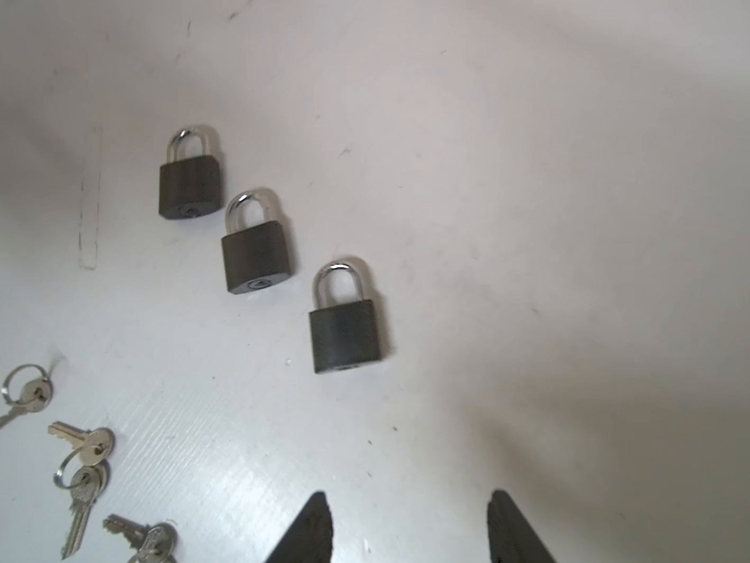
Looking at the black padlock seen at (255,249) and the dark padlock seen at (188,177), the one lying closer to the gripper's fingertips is the black padlock.
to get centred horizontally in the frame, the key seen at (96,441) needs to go right.
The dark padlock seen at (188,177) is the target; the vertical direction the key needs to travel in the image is up.
